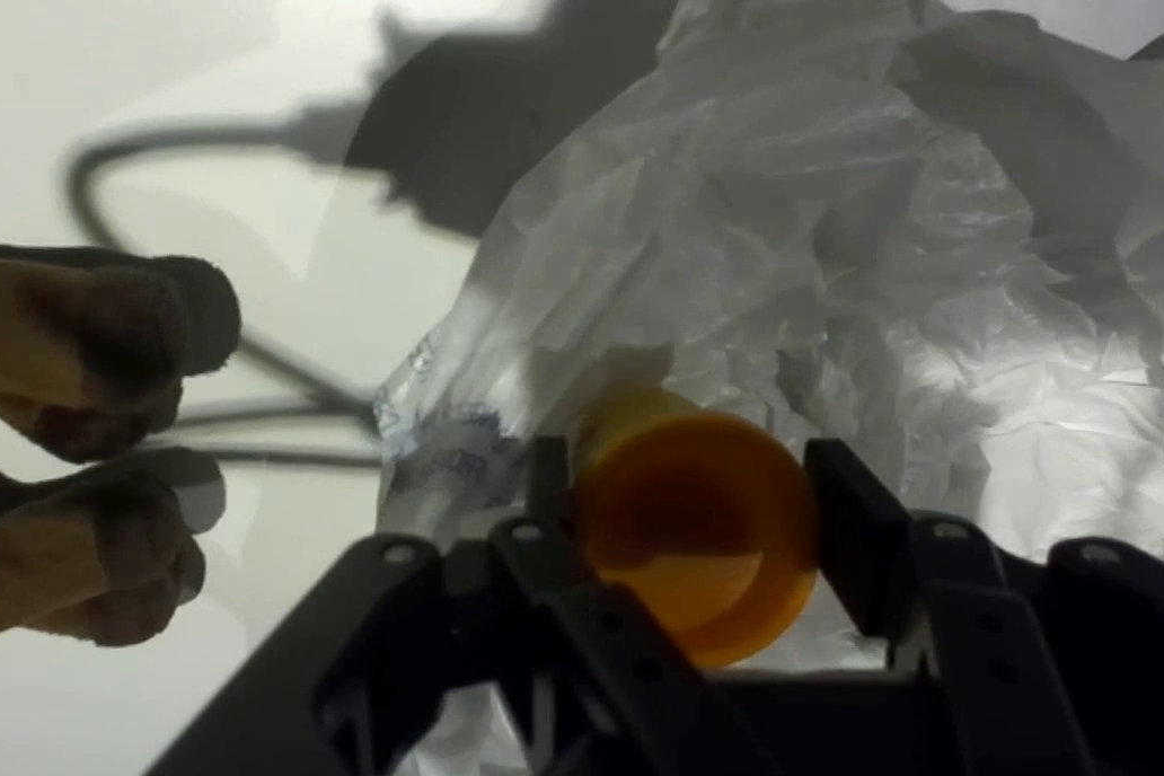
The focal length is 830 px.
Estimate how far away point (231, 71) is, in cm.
18.6
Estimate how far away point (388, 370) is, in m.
0.221
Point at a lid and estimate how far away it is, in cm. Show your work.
Position in the image: (696, 556)
Edges: (586, 414), (800, 613)
Size in the image = √((800 − 586)² + (613 − 414)²) = 292 px
Physical size ≈ 5.9 cm
Distance = focal length × physical size / size in the image = 830 × 5.9 / 292 = 16.8 cm
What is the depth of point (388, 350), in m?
0.218
